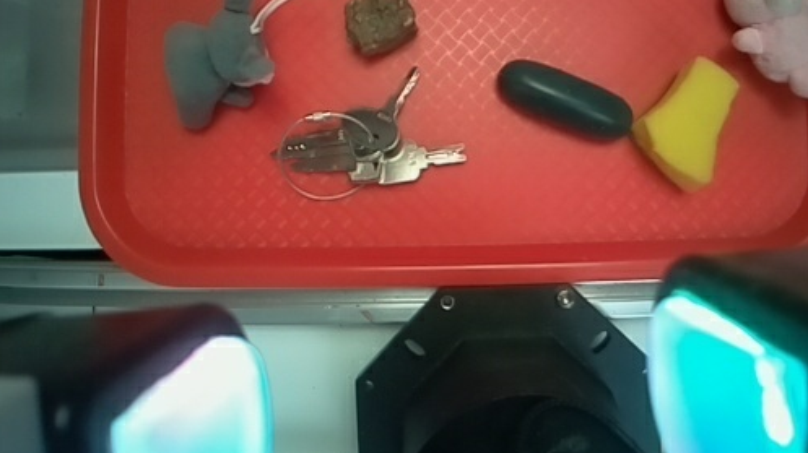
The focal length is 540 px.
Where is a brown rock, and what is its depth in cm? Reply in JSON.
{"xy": [381, 21], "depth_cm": 26.6}
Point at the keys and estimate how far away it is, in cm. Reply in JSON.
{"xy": [361, 148], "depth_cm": 28.0}
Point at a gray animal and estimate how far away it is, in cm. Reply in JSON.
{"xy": [217, 52], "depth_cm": 25.1}
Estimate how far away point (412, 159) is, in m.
0.281
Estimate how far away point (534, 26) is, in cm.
29.1
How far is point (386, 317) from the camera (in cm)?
27.8
